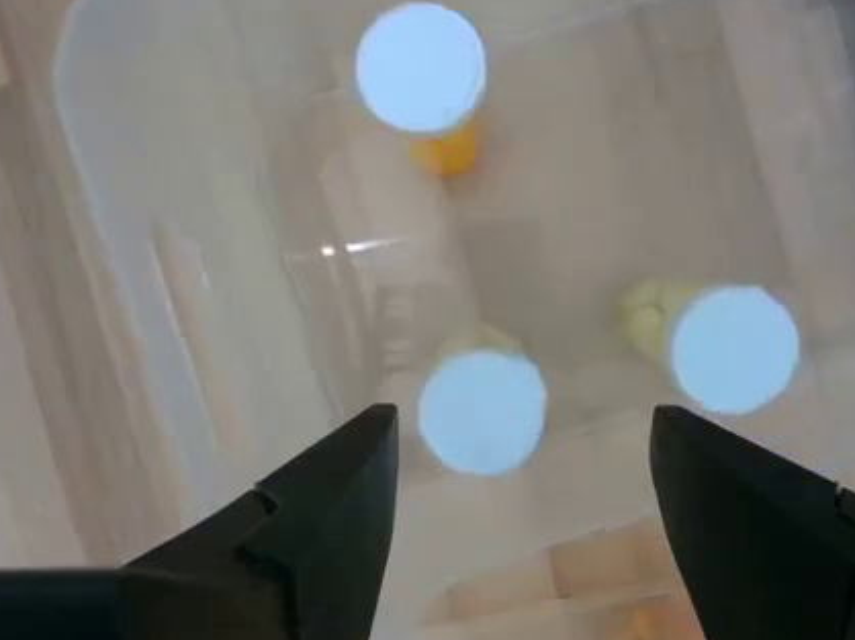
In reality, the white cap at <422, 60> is 1.0 inches wide.
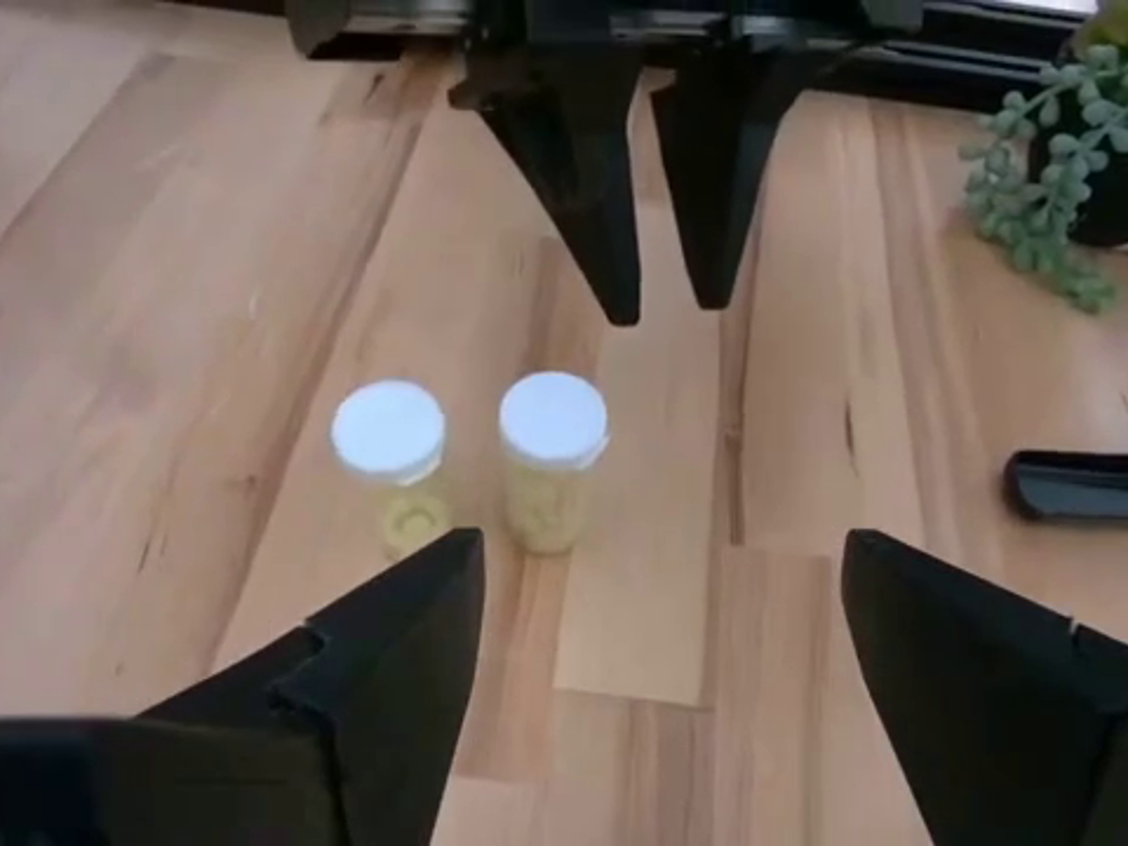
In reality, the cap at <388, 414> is 1.0 inches wide.
